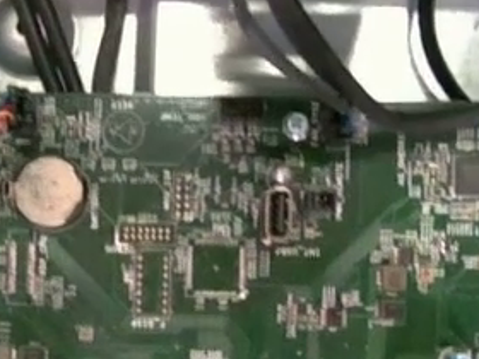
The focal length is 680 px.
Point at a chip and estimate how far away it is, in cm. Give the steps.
Pixel: (474, 168)
Edge pixels: (474, 154), (474, 197)
Apparent size = 197 - 154 = 43 px
True size ~ 1.2 cm
Depth = focal length * true size / apparent size = 680 * 1.2 / 43 = 19.0 cm
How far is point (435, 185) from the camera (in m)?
0.196
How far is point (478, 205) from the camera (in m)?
0.196
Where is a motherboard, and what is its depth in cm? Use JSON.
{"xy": [440, 354], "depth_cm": 19.5}
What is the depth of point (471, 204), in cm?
19.6
